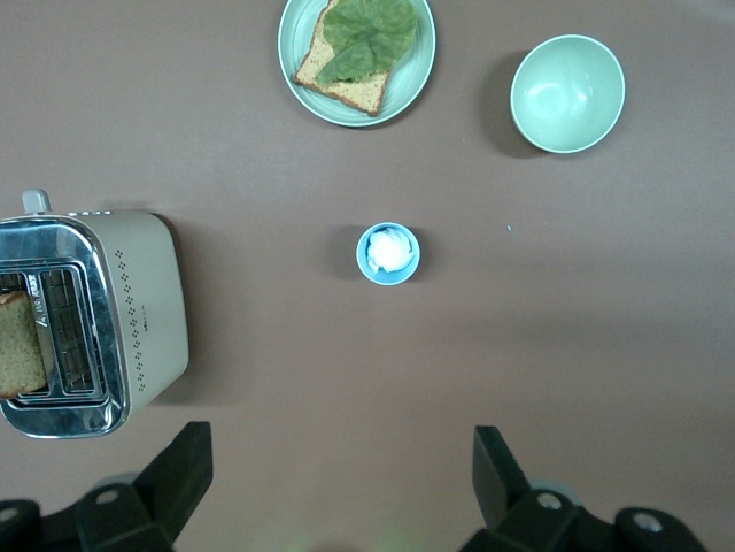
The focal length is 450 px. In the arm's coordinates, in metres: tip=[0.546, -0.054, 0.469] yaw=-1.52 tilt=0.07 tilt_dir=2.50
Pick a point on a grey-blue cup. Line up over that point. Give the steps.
Grey-blue cup: pixel (384, 278)
Where the gripper would land: (378, 278)
Offset right in the image ≈ 0.009 m
Offset up in the image ≈ 0.008 m
Image right, in the arm's axes = (cos(yaw), sin(yaw)) = (cos(-1.52), sin(-1.52)) = (0.051, -0.999)
Image up, in the arm's axes = (-sin(yaw), cos(yaw)) = (0.999, 0.051)
Move = offset right × image right + offset up × image up = 0.009 × (0.051, -0.999) + 0.008 × (0.999, 0.051) = (0.008, -0.009) m
Target = tip + move = (0.546, -0.054) + (0.008, -0.009) = (0.554, -0.063) m
Distance to move = √(0.008² + (-0.009)²) = 0.012 m
Lined up before the move (within 0.02 m)? 0.012 < 0.02, so yes
